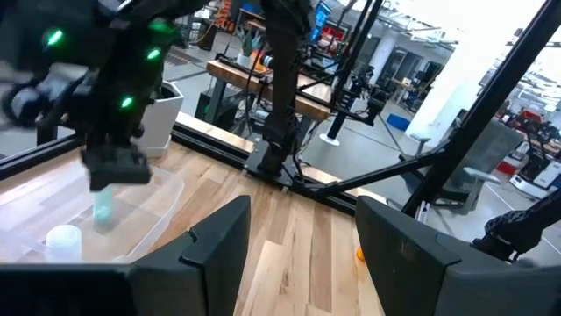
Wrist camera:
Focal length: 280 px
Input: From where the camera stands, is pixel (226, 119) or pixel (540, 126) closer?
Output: Should be pixel (226, 119).
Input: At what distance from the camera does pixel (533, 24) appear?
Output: It's roughly 51 centimeters from the lens.
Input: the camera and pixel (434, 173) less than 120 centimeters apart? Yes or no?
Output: yes
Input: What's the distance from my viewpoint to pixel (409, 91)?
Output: That's 494 centimeters.
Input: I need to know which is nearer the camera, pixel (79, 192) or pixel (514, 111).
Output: That would be pixel (79, 192).
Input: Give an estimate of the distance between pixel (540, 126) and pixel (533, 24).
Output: Looks like 546 centimeters.
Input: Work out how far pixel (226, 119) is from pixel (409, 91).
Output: It's about 383 centimeters.
